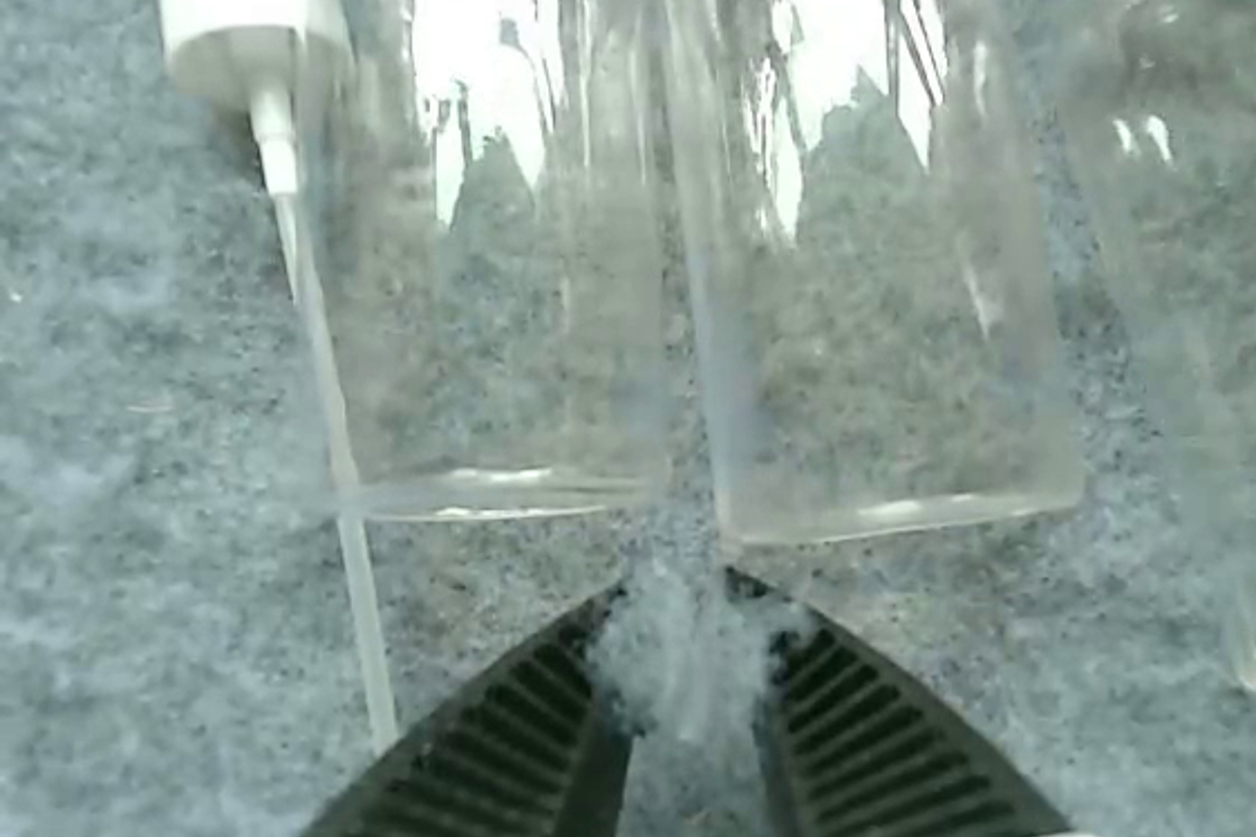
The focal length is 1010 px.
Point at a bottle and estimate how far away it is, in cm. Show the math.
Position in the image: (883, 379)
Edge pixels: (686, 236), (1033, 193)
Span in the image = √((1033 − 686)² + (236 − 193)²) = 350 px
Real span ≈ 4.9 cm
Distance = focal length × real span / span in the image = 1010 × 4.9 / 350 = 14.1 cm
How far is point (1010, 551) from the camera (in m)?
0.137
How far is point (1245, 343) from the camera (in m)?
0.139
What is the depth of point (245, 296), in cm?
14.2
